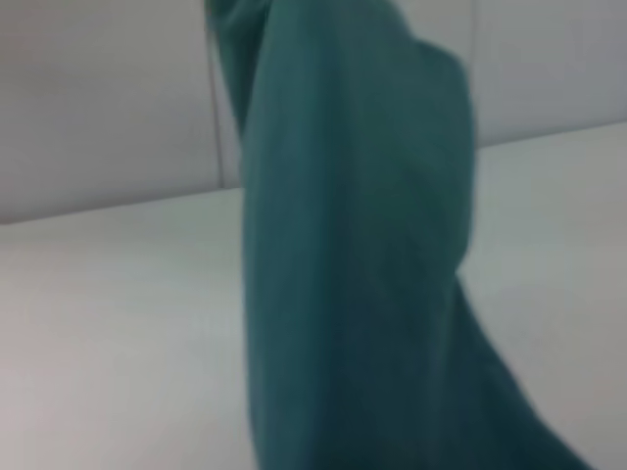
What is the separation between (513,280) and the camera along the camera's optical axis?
469mm

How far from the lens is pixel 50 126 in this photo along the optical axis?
23.87 inches

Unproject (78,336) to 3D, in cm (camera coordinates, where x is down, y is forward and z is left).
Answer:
(6.8, 40.7, 16.4)

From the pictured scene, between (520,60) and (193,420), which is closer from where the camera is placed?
(193,420)

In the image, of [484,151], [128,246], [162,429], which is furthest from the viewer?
[484,151]

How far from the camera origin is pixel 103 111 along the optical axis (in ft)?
2.047

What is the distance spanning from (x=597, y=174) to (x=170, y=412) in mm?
628

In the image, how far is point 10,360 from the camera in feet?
1.245

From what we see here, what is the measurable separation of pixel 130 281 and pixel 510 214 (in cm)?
38.1

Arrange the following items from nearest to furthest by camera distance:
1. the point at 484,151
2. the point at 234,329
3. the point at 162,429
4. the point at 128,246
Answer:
the point at 162,429 < the point at 234,329 < the point at 128,246 < the point at 484,151

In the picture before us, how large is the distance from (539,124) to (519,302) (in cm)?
59.7

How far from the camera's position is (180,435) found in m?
0.310

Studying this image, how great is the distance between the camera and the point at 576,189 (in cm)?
69.3

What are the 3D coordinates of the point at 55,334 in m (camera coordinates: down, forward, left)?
(0.067, 0.410, 0.181)

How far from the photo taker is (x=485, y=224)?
1.953ft

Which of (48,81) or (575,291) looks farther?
(48,81)

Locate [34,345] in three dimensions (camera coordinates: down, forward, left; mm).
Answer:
(72, 397, 189)

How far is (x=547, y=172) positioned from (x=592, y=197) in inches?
4.20

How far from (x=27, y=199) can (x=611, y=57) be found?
89.2 cm

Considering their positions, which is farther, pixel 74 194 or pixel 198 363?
pixel 74 194

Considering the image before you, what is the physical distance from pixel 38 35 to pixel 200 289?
30.3 centimetres

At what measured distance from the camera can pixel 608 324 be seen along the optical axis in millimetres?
402

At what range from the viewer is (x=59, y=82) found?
593 millimetres
